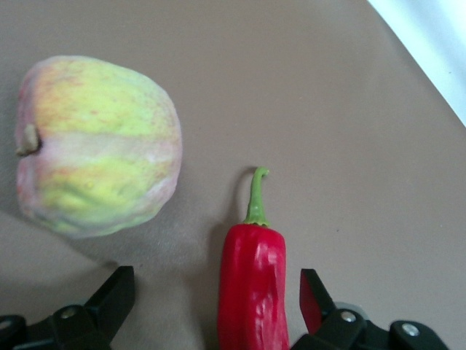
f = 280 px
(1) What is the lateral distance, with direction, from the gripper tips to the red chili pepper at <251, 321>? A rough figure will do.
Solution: Right: 2 centimeters
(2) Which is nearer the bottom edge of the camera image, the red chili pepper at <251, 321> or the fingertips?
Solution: The red chili pepper at <251, 321>
